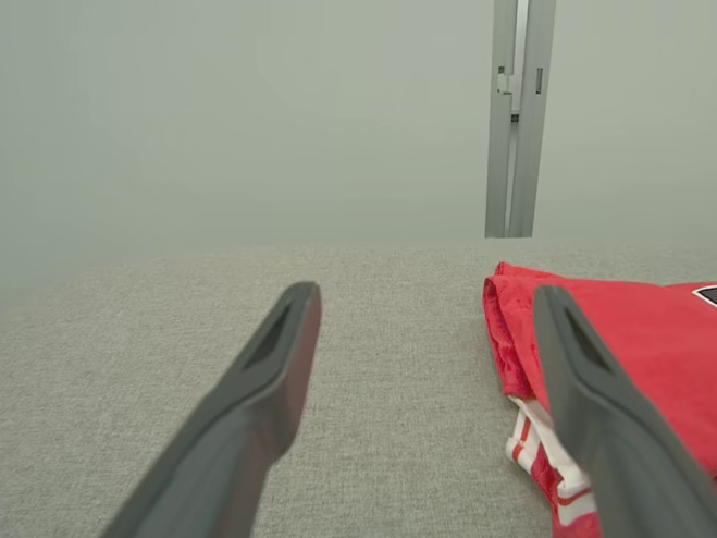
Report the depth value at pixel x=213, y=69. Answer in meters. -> Somewhere near 0.76 m.
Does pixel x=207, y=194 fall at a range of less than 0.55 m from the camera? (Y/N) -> N
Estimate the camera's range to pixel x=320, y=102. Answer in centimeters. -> Around 78 cm.
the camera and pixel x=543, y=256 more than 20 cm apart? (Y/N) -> Y
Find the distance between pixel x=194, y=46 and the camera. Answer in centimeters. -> About 75 cm.
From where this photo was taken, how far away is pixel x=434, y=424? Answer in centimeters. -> Depth: 29 cm.
